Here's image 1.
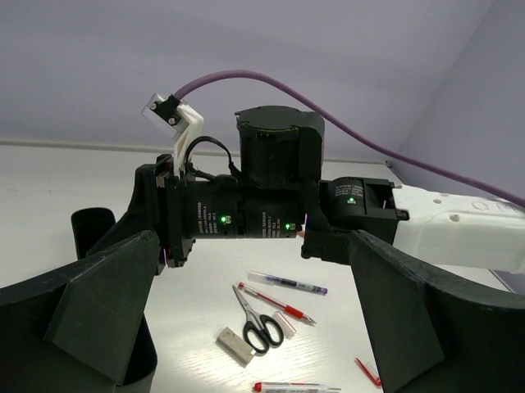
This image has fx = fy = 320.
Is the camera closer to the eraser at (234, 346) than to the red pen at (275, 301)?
yes
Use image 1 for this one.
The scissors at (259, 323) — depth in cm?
About 48.1 cm.
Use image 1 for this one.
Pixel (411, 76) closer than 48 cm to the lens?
no
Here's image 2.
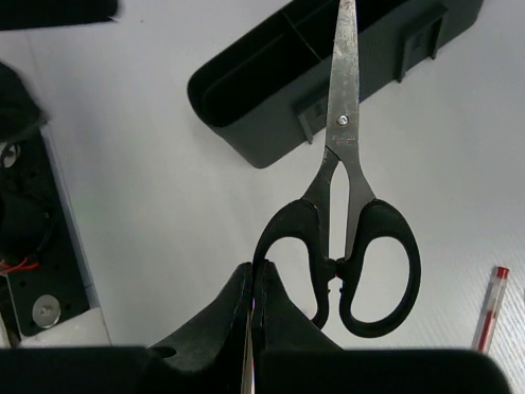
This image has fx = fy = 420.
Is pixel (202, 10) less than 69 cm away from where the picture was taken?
yes
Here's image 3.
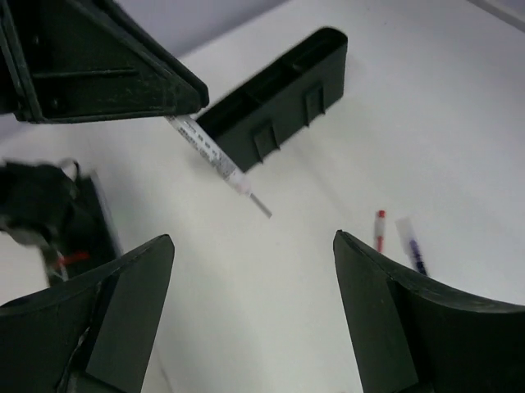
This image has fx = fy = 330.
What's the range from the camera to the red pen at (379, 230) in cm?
Estimated at 39.8 cm.
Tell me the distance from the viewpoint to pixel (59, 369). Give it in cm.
Roughly 6.8 cm.
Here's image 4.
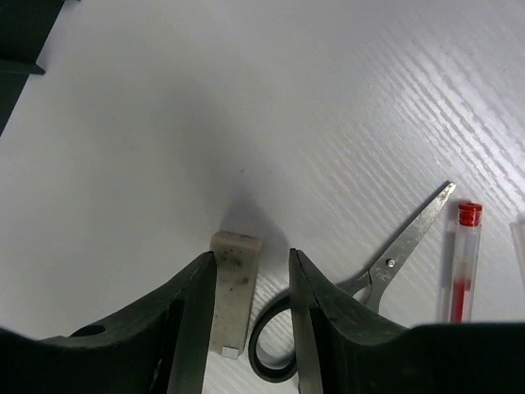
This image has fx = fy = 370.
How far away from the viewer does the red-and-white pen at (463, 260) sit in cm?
It's roughly 14.8 cm from the lens.
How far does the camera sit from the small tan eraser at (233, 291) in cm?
I'd estimate 15.4 cm.
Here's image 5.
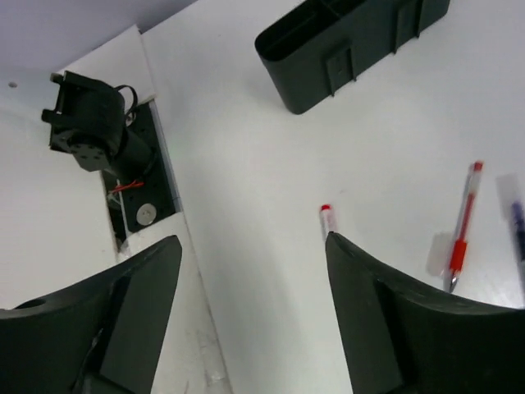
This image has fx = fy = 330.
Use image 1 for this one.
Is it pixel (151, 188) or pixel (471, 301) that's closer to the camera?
Pretty sure it's pixel (471, 301).
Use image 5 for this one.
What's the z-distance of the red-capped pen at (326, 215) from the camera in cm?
That's 34.9 cm.
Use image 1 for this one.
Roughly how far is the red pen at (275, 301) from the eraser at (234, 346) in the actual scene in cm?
That's roughly 10.3 cm.
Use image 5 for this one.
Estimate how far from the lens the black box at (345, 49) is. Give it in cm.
Somewhere near 34.4 cm.
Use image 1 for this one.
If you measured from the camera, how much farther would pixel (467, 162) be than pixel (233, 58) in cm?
The gap is 16.9 cm.
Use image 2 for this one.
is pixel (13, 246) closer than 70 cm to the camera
yes
